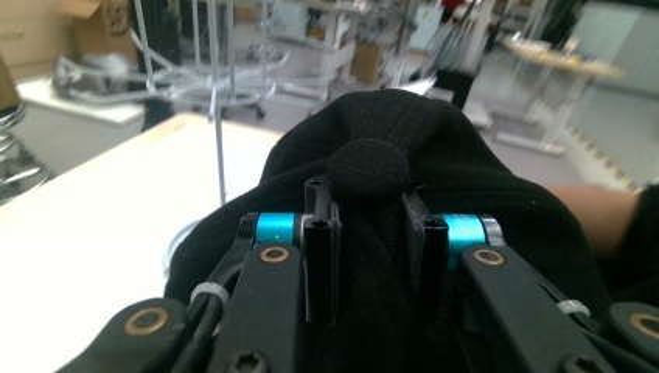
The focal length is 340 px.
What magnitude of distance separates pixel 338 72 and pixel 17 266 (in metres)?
3.44

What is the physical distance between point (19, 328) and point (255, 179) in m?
0.33

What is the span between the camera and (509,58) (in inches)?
154.43

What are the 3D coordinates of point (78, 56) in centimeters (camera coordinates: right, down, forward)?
(-201.0, -104.1, 267.6)

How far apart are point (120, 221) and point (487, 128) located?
3.18 meters

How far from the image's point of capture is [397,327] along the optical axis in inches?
3.27

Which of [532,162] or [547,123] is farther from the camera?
[547,123]

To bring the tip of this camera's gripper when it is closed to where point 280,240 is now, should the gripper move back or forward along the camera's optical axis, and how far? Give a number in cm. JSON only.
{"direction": "back", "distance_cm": 2.9}

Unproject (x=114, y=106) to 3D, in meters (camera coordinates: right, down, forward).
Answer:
(-1.385, -0.516, 2.153)

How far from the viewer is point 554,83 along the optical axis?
3014 millimetres

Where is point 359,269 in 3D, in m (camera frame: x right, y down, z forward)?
(0.008, 0.022, 0.088)

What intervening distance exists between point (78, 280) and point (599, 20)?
172.01 inches

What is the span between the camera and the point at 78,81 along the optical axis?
2122mm

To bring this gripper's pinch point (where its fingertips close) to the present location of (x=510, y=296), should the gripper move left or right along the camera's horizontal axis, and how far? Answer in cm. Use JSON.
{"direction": "right", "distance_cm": 2.3}

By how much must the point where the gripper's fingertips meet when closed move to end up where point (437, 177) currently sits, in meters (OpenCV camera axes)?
(0.028, -0.011, 0.005)

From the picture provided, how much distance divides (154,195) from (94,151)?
1608mm

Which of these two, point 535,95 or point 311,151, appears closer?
point 311,151

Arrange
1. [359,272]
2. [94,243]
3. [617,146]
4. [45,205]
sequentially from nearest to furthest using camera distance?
[359,272] → [94,243] → [45,205] → [617,146]

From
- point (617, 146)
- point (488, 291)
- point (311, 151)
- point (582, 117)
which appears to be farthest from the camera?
point (582, 117)

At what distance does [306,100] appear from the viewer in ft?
9.76

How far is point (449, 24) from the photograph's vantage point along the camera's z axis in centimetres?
295.3

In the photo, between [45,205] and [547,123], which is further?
[547,123]

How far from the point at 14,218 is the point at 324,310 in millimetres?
486

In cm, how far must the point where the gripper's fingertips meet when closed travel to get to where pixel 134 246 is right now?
36.6

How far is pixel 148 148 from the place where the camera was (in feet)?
1.89

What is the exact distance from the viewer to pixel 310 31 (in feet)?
13.19

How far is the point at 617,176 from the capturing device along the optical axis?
2.51 meters
